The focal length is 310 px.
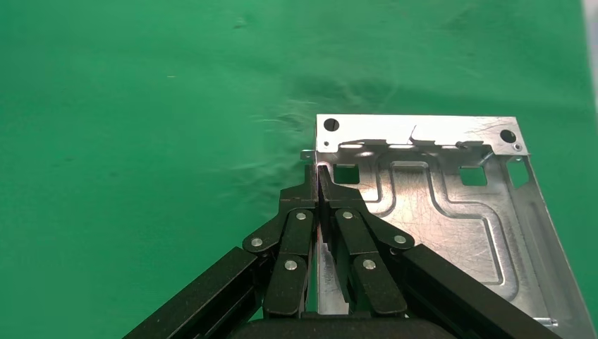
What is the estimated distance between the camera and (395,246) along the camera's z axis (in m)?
0.097

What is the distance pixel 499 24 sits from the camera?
20.1cm

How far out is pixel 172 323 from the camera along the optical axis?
0.071 m
